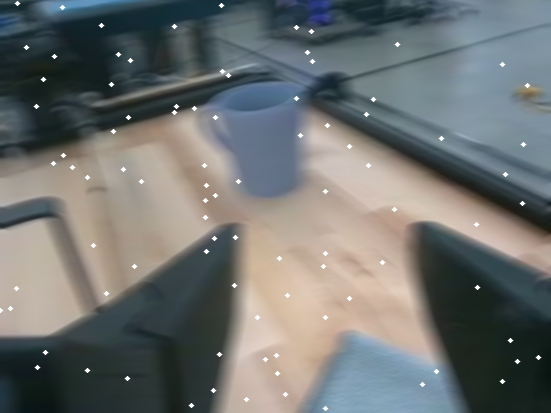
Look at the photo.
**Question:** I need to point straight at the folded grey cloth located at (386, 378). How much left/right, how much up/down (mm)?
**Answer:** 47mm to the right and 145mm down, then it's aligned.

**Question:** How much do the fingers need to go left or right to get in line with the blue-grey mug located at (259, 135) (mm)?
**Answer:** Probably 33mm to the left.

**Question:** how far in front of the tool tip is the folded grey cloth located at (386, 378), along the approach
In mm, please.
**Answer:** 97mm in the pointing direction.

